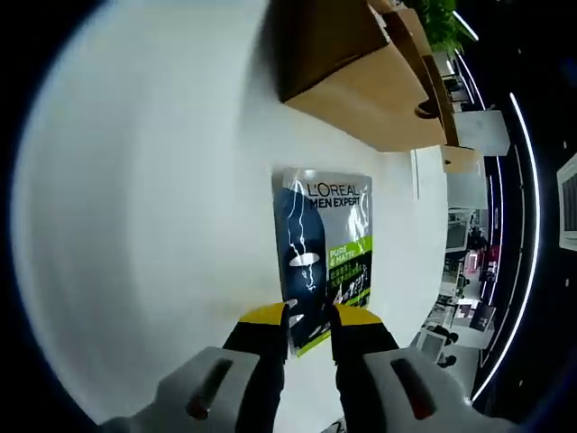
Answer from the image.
Estimate the real-world distance between the white table @ (153, 225) and the sachet @ (325, 253). A rough figure will do. Say it as you would aloud. thirteen centimetres
Is the sachet @ (325, 253) farther from the camera than the white table @ (153, 225), or is it the other way around? the sachet
how far away is the box @ (379, 81) from the camera in this shot
A rough figure will do. Say it as you would aloud. nine centimetres
